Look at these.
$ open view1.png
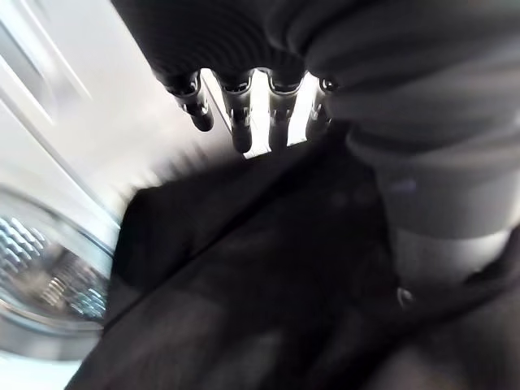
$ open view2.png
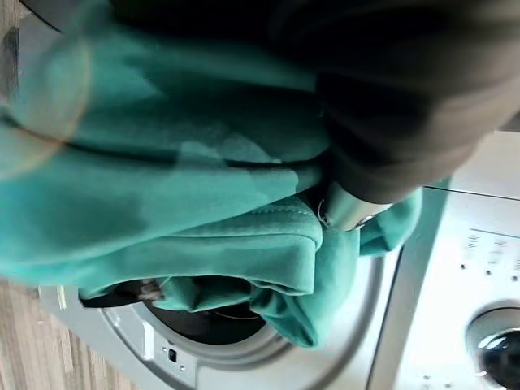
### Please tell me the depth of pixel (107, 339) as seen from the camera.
It's roughly 43.0cm from the lens.

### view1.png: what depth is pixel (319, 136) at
About 14.1cm.

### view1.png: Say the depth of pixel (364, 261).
11.1cm or so.

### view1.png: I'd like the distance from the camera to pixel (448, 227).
Somewhere near 6.2cm.

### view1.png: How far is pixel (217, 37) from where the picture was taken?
Close to 6.7cm.

